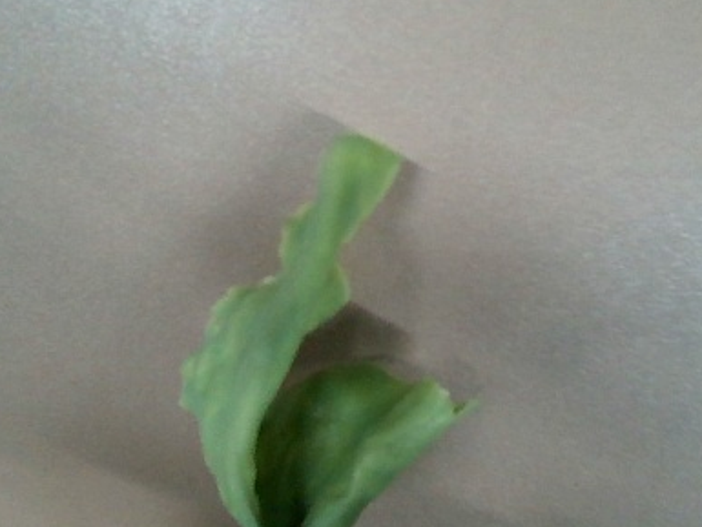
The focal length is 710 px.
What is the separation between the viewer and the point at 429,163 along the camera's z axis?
0.497 ft

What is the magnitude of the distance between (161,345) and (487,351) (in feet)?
0.245

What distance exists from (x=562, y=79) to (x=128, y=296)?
0.106 m

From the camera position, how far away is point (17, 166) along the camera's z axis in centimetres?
15.7

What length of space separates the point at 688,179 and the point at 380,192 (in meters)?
0.065

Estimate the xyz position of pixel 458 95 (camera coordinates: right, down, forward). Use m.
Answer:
(0.022, -0.035, 0.149)

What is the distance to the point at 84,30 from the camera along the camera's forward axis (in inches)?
5.91

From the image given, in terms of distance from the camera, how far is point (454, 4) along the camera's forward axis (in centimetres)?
14.5

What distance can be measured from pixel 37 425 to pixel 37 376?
0.50 inches

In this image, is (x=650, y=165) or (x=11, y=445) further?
(x=11, y=445)

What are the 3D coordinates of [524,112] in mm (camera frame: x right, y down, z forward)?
(36, -32, 148)

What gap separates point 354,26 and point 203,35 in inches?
1.26

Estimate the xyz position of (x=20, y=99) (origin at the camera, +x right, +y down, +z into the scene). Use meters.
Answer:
(-0.072, -0.036, 0.154)

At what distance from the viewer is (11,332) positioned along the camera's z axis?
0.540ft

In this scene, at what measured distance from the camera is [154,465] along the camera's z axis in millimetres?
169

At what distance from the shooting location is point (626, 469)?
0.534ft

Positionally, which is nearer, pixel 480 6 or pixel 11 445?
pixel 480 6

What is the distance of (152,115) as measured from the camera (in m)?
0.153

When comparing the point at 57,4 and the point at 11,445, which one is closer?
the point at 57,4

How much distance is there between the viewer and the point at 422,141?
5.94 inches
